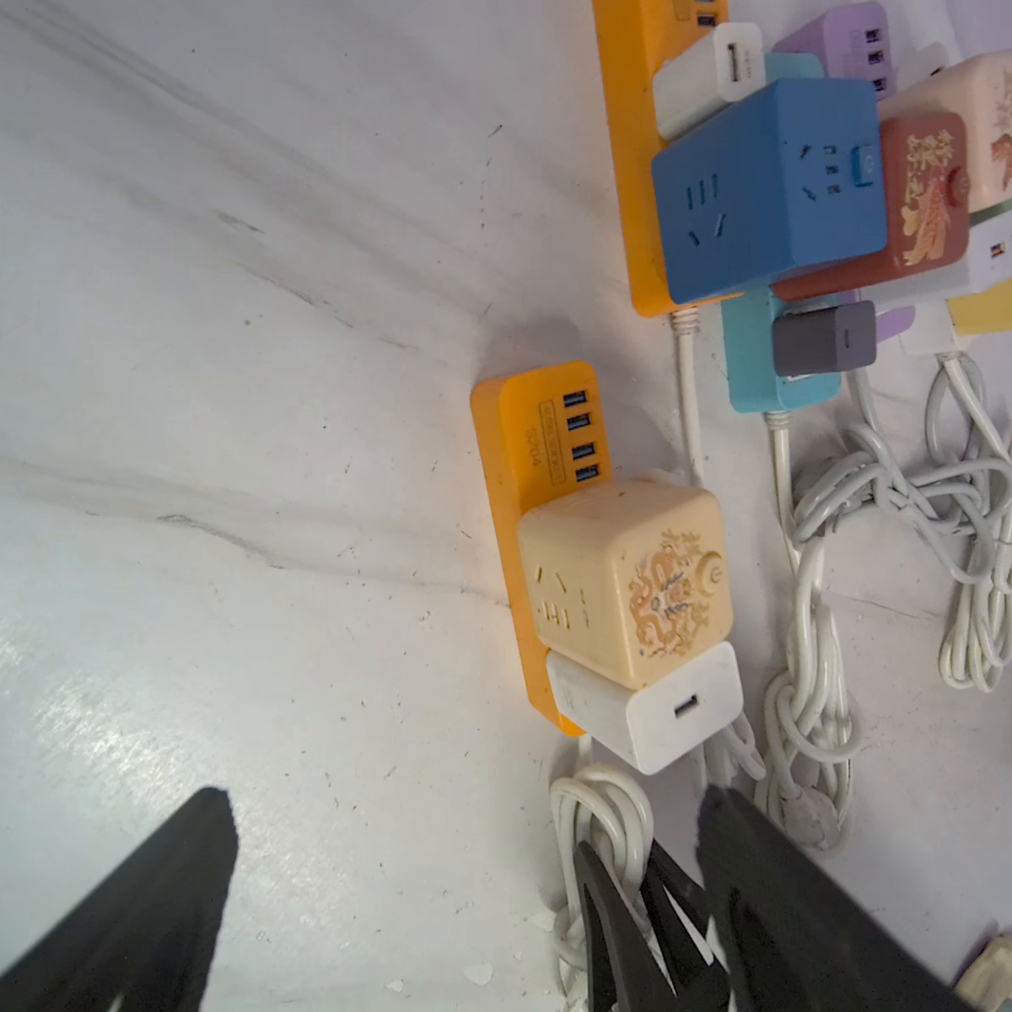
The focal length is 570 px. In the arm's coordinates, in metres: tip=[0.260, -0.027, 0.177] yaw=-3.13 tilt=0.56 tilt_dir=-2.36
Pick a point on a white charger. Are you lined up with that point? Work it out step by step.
White charger: at (715, 72)
Where the gripper would land: (321, 593)
Offset right in the picture ≈ 0.138 m
Offset up in the picture ≈ 0.190 m
Picture right, in the arm's axes = (cos(yaw), sin(yaw)) = (cos(-3.13), sin(-3.13)) = (-1.000, -0.012)
Picture up, in the arm's axes = (-sin(yaw), cos(yaw)) = (0.012, -1.000)
Move = offset right × picture right + offset up × picture up = 0.138 × (-1.000, -0.012) + 0.190 × (0.012, -1.000) = (-0.136, -0.192) m
New position = tip + move = (0.260, -0.027) + (-0.136, -0.192) = (0.124, -0.219) m
Length of the move = √((-0.136)² + (-0.192)²) = 0.235 m
Lined up (within 0.02 m)? 0.235 ≥ 0.02, so no
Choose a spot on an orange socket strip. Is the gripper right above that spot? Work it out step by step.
Orange socket strip: at (540, 419)
Where the gripper would land: (321, 593)
Offset right in the picture ≈ 0.086 m
Offset up in the picture ≈ 0.068 m
Picture right, in the arm's axes = (cos(yaw), sin(yaw)) = (cos(-3.13), sin(-3.13)) = (-1.000, -0.012)
Picture up, in the arm's axes = (-sin(yaw), cos(yaw)) = (0.012, -1.000)
Move = offset right × picture right + offset up × picture up = 0.086 × (-1.000, -0.012) + 0.068 × (0.012, -1.000) = (-0.085, -0.069) m
New position = tip + move = (0.260, -0.027) + (-0.085, -0.069) = (0.175, -0.096) m
Length of the move = √((-0.085)² + (-0.069)²) = 0.109 m
Lined up (within 0.02 m)? 0.109 ≥ 0.02, so no
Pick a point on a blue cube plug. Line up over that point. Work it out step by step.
Blue cube plug: at (771, 205)
Where the gripper would land: (321, 593)
Offset right in the picture ≈ 0.146 m
Offset up in the picture ≈ 0.138 m
Picture right, in the arm's axes = (cos(yaw), sin(yaw)) = (cos(-3.13), sin(-3.13)) = (-1.000, -0.012)
Picture up, in the arm's axes = (-sin(yaw), cos(yaw)) = (0.012, -1.000)
Move = offset right × picture right + offset up × picture up = 0.146 × (-1.000, -0.012) + 0.138 × (0.012, -1.000) = (-0.144, -0.140) m
New position = tip + move = (0.260, -0.027) + (-0.144, -0.140) = (0.116, -0.167) m
Length of the move = √((-0.144)² + (-0.140)²) = 0.201 m
Lined up before moving (within 0.02 m)? 0.201 ≥ 0.02, so no
